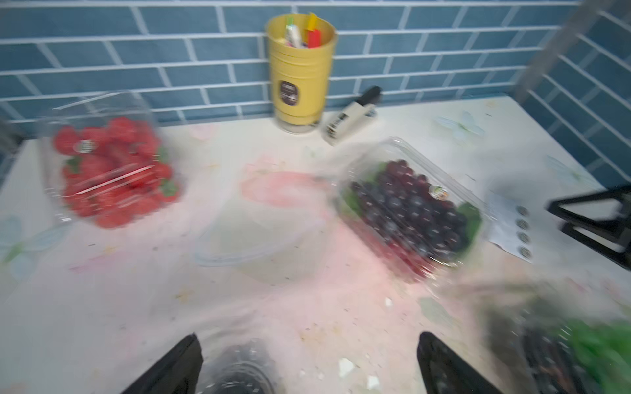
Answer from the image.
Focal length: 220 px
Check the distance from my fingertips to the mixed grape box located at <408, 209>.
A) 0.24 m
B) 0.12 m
A) 0.24 m
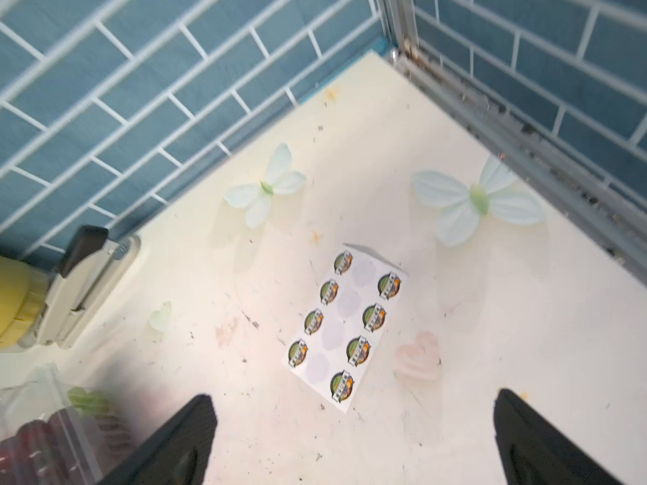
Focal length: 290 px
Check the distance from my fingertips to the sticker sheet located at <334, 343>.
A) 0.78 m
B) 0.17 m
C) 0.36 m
B) 0.17 m
